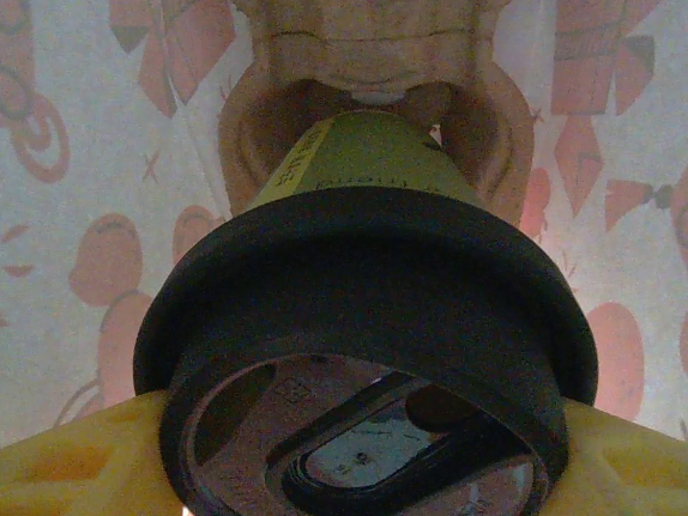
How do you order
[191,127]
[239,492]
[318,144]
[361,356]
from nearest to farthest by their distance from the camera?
[361,356]
[239,492]
[318,144]
[191,127]

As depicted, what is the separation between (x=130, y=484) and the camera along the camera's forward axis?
7.0 centimetres

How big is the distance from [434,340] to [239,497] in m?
0.050

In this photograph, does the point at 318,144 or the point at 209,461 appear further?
the point at 318,144

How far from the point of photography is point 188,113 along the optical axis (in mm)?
149

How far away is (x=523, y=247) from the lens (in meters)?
0.075

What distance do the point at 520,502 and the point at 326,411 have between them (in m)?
0.037

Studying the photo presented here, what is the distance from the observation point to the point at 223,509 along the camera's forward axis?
0.086m

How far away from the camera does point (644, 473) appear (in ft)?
0.227

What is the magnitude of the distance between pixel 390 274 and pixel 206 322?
30 millimetres

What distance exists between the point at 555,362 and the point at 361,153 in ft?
0.192

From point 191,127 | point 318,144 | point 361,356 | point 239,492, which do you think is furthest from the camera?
point 191,127

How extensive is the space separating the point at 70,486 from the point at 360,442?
0.043 m

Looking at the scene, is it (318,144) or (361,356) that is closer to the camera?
(361,356)

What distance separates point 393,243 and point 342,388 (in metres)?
0.024

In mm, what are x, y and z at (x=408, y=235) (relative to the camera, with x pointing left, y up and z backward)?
(-10, 3, -71)

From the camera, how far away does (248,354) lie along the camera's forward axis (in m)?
0.065

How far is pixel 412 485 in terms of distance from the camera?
0.084 metres

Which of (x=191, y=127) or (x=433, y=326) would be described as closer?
(x=433, y=326)

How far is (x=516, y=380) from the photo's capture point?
2.58 inches

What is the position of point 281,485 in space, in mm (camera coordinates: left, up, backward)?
(11, -41, -84)

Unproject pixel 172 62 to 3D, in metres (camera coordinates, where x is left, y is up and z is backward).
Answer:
(0.051, 0.058, -0.140)

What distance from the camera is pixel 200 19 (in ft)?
0.477
